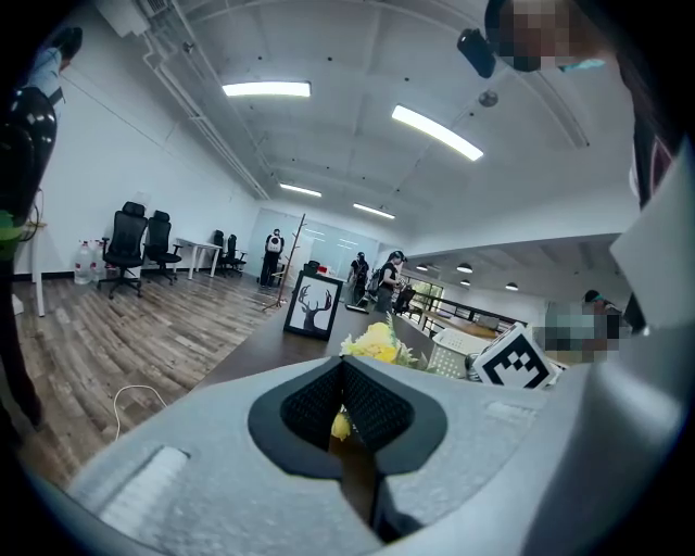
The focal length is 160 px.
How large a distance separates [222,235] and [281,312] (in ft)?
14.748

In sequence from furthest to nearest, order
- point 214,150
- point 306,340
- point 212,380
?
point 214,150 > point 306,340 > point 212,380

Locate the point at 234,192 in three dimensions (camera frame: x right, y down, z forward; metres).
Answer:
(-3.041, -2.306, 3.797)

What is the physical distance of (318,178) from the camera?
4.551 m

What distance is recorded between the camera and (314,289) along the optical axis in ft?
1.791

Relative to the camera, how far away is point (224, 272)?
417.7cm

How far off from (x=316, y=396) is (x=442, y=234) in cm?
463.5

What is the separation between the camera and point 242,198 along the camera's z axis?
13.902 ft

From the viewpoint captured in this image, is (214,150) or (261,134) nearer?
(214,150)

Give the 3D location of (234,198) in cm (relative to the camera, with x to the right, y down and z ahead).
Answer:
(-307.1, -217.6, 387.3)

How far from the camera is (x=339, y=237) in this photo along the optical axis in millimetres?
5215

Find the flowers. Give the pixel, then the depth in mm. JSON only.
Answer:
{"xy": [375, 341], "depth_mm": 241}

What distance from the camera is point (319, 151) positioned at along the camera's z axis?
11.478 feet

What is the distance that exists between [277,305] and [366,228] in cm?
370.8

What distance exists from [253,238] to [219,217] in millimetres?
1497

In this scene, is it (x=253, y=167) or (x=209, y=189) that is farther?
(x=253, y=167)

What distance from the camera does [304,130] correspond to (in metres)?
2.879

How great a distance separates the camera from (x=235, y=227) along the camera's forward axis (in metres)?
4.315
